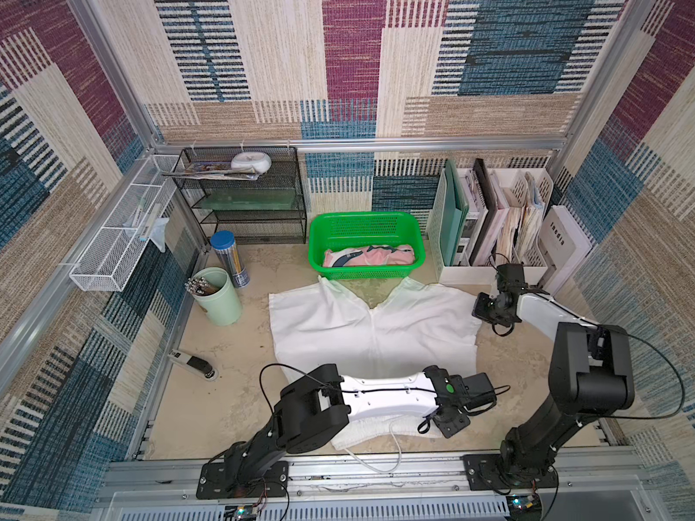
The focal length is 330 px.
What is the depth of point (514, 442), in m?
0.671
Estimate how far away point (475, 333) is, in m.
0.935
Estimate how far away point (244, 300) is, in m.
1.059
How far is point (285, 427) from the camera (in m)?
0.508
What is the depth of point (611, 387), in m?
0.482
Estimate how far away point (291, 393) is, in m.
0.525
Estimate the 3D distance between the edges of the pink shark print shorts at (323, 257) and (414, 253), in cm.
29.5
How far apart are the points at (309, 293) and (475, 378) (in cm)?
59.3
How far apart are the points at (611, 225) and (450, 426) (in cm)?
64.0
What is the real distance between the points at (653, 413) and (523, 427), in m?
0.337
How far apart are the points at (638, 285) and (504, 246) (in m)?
0.338
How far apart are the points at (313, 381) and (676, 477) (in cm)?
81.6
